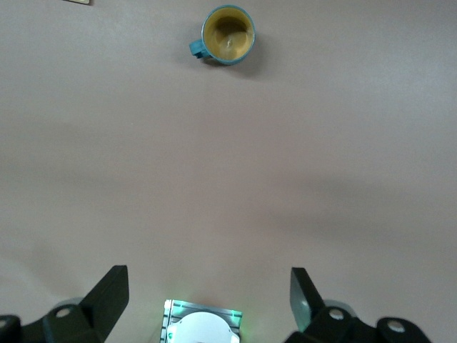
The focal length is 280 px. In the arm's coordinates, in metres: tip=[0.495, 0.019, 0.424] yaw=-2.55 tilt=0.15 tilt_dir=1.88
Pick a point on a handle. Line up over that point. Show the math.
Handle: at (197, 46)
Where the gripper would land: (231, 148)
Gap right in the picture ≈ -0.051 m
Gap up in the picture ≈ 0.184 m
Picture right, in the arm's axes = (cos(yaw), sin(yaw)) = (cos(-2.55), sin(-2.55)) = (-0.830, -0.558)
Picture up, in the arm's axes = (-sin(yaw), cos(yaw)) = (0.558, -0.830)
Move = gap right × picture right + gap up × picture up = -0.051 × (-0.830, -0.558) + 0.184 × (0.558, -0.830) = (0.145, -0.124) m
Goal = tip + move = (0.495, 0.019) + (0.145, -0.124) = (0.640, -0.105) m
Distance to move = √(0.145² + (-0.124)²) = 0.191 m
Lined up before moving (within 0.02 m)? 0.191 ≥ 0.02, so no
